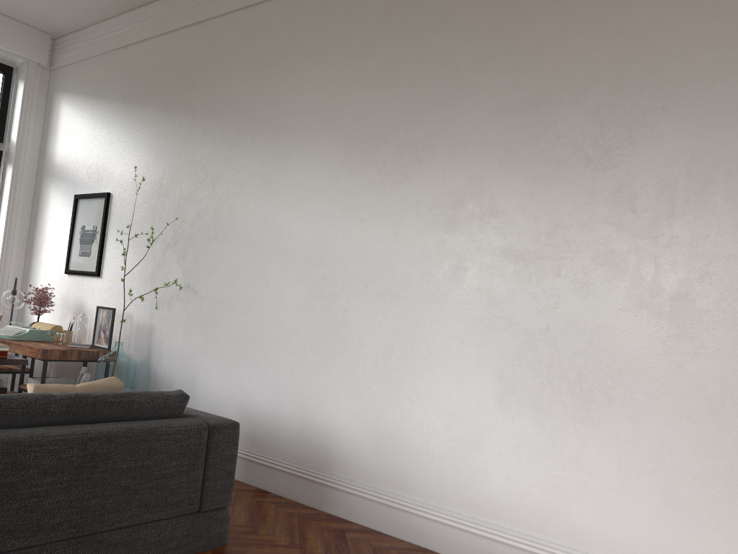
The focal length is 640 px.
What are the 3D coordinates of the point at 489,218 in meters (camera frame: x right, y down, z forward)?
(0.69, -0.41, 3.63)

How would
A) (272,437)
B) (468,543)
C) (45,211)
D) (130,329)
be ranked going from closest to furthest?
(468,543), (272,437), (130,329), (45,211)

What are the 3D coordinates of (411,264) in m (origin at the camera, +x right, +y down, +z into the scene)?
(0.26, -0.16, 3.92)

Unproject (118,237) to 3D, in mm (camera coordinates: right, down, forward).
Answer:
(-2342, -498, 5976)

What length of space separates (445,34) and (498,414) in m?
2.31

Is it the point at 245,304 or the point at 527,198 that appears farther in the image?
the point at 245,304

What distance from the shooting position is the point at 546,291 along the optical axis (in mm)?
3380

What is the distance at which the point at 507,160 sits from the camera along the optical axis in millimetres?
3602

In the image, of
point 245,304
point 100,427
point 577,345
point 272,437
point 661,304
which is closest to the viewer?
point 100,427

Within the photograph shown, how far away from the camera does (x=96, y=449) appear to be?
275cm

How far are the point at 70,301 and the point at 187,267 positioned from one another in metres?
1.87

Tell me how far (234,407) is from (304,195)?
165 cm

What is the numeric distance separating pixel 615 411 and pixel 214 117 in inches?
152

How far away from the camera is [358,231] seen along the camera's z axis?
13.8ft

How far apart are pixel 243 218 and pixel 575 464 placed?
118 inches

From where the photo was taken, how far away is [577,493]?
317 centimetres

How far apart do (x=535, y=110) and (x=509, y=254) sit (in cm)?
81

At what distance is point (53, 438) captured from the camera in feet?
8.58

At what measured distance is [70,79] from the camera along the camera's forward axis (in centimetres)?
689

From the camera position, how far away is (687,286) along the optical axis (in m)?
2.97

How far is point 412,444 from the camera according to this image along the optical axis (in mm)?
3786

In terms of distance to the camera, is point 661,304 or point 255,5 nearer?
point 661,304

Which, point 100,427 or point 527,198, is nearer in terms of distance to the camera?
point 100,427
